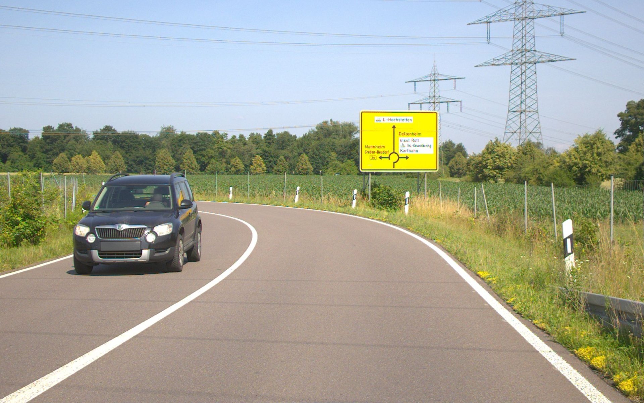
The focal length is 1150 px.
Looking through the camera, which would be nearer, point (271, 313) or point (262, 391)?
point (262, 391)

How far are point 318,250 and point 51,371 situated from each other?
15.0 m

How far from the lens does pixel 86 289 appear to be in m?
16.1

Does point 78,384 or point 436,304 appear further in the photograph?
point 436,304

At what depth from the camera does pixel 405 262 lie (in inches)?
798

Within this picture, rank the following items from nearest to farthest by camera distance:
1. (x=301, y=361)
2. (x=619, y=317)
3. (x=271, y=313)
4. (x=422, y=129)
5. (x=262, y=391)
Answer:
(x=262, y=391), (x=301, y=361), (x=619, y=317), (x=271, y=313), (x=422, y=129)

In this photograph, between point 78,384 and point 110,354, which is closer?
point 78,384

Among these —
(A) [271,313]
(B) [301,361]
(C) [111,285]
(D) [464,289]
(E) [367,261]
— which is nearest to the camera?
(B) [301,361]

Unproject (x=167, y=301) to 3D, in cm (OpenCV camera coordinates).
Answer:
(-190, 129, 1438)

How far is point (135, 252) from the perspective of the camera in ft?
63.9

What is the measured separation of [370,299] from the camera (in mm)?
14497

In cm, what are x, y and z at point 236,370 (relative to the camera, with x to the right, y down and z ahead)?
(-67, 137, 920)

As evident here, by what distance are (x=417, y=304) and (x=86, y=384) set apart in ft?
19.9

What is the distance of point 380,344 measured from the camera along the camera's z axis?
10607 mm

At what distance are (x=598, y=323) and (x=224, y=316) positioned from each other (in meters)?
4.04

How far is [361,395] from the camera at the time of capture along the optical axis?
810 centimetres

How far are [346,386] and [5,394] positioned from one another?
96.5 inches

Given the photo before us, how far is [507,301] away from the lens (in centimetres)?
1403

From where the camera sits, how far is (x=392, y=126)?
4962 cm

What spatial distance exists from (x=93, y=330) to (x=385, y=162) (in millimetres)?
38452

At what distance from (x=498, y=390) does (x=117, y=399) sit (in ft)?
8.89

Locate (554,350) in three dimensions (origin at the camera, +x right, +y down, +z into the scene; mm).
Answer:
(2072, 1344, 10159)

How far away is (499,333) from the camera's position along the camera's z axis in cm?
1127
